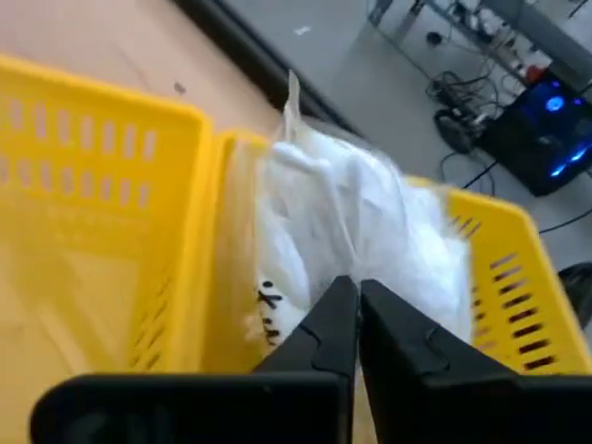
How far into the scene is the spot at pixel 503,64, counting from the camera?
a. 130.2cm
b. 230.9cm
b
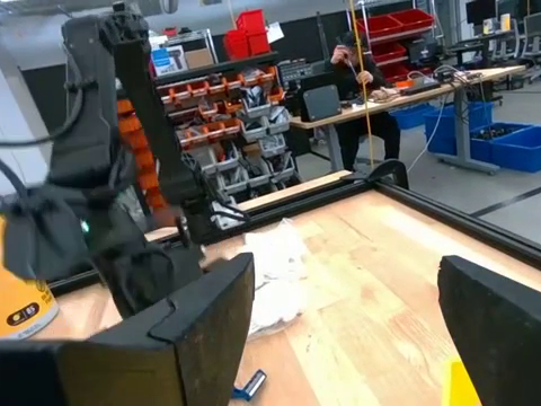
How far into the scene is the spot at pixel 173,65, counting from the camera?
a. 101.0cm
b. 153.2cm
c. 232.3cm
c
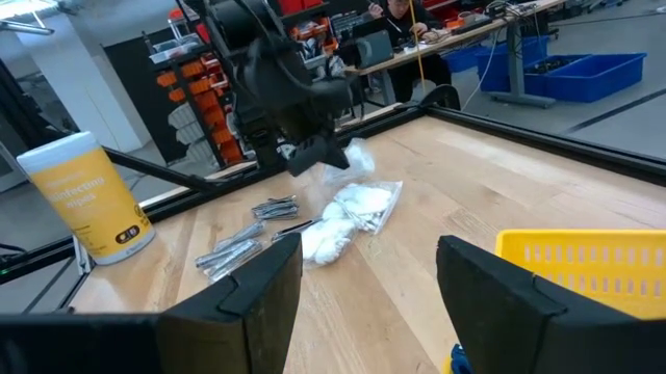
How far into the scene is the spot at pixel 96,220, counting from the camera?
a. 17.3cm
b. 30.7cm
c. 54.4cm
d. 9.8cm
c
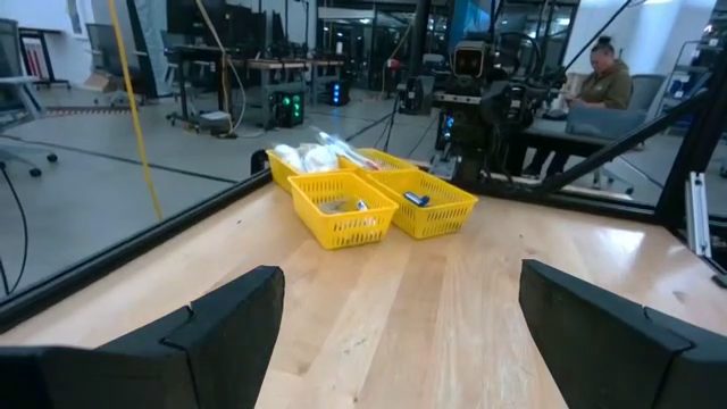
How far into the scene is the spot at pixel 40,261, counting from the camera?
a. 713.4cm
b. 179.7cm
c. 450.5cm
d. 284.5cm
b
